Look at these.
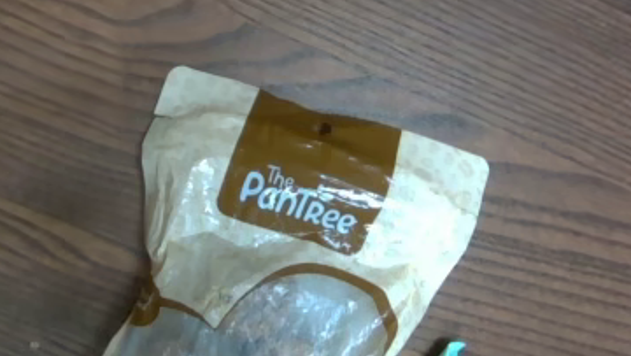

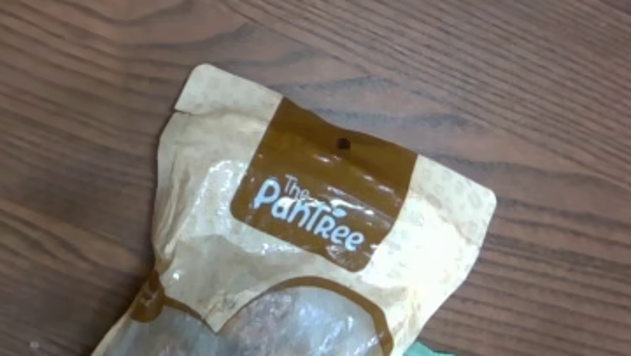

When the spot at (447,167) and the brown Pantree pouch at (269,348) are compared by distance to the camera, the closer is the brown Pantree pouch at (269,348).
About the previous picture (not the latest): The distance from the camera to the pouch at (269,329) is 0.241 meters.
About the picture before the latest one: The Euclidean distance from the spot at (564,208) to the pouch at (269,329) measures 0.170 meters.
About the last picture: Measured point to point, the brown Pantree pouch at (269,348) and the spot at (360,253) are 0.059 meters apart.
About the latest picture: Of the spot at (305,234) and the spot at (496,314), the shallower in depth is the spot at (305,234).
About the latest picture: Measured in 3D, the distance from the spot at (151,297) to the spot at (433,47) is 0.183 meters.
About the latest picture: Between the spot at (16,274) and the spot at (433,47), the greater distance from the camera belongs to the spot at (433,47).
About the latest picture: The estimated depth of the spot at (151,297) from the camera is 0.234 meters.
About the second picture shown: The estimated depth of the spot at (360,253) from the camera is 0.260 meters.
